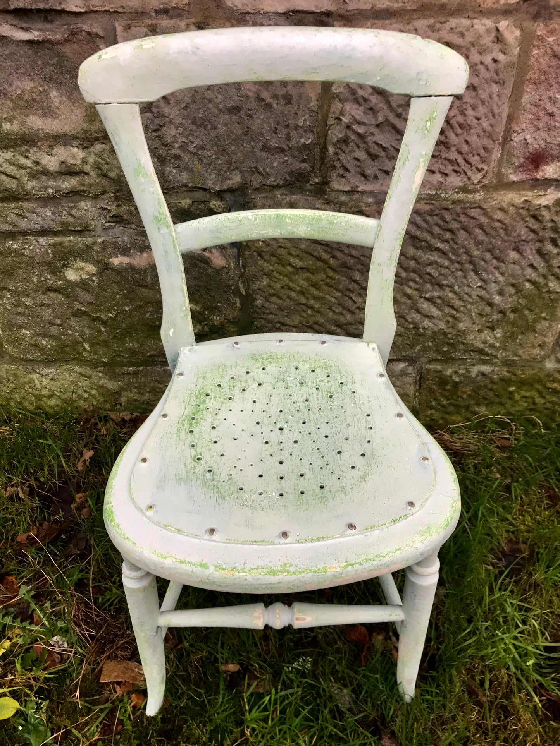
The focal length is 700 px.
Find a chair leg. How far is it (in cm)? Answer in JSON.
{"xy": [146, 630], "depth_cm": 88.9}
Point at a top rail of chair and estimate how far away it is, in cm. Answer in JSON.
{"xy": [273, 62], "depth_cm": 81.2}
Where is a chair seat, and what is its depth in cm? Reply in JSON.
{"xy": [281, 470], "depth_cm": 81.8}
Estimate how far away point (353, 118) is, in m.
1.074
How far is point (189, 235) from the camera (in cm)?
92.8
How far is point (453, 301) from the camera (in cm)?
126.6
